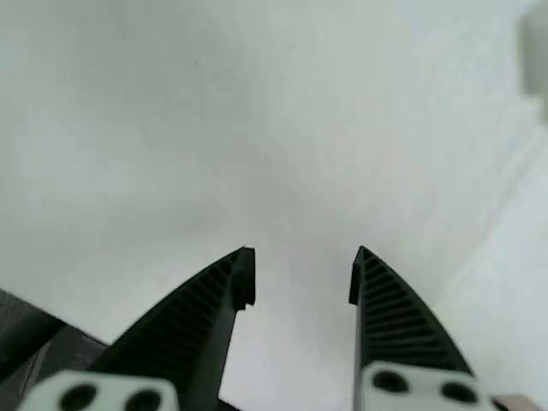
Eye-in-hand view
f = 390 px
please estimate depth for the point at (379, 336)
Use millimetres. It's 89 millimetres away.
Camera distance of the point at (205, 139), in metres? Maybe 0.195 metres.
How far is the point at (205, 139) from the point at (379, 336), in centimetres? I'd say 13.6 centimetres.
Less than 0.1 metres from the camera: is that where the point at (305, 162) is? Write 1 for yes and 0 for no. 0
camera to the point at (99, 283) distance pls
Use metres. About 0.225 metres.
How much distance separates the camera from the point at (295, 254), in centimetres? Estimated at 20.6 centimetres.
